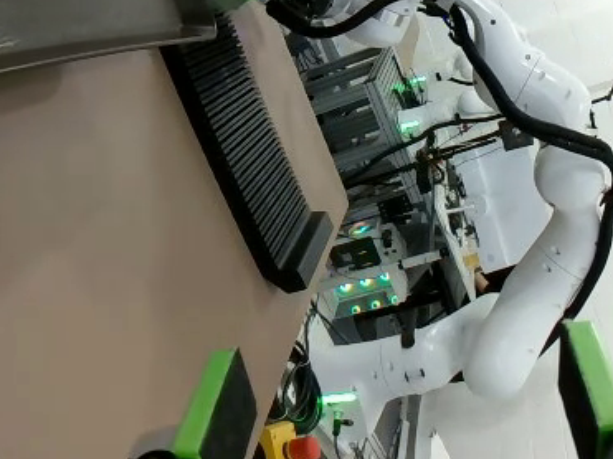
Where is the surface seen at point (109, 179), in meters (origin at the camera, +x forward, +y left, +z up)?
(0.516, 0.176, 0.042)

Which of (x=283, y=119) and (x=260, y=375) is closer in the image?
(x=260, y=375)

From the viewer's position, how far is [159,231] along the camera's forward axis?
568mm

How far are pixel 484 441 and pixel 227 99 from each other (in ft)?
11.13

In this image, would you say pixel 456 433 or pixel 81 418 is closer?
pixel 81 418

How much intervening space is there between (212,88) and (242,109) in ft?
0.23

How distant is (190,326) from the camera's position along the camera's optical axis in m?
0.58

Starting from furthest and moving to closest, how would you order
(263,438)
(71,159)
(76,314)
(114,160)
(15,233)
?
1. (263,438)
2. (114,160)
3. (71,159)
4. (76,314)
5. (15,233)

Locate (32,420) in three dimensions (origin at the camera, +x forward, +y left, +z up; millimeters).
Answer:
(366, 188, -130)

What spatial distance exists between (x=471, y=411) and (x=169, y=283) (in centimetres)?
364.1

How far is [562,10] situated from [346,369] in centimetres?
362.5

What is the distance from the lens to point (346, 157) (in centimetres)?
258.6

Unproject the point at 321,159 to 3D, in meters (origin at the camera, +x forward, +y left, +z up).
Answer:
(1.040, -0.025, 0.122)

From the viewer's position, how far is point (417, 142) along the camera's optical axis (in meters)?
2.60

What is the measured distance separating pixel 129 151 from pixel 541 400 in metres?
3.62

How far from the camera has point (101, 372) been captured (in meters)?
0.45

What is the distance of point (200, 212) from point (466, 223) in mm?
2262

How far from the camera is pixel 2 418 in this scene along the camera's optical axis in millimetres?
344

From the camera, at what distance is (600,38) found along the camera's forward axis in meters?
3.73

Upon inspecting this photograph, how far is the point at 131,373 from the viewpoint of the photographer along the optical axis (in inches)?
18.73

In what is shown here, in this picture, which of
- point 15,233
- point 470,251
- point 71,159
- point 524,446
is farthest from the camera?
point 524,446

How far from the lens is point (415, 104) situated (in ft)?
9.32

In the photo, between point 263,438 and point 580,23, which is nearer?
point 263,438
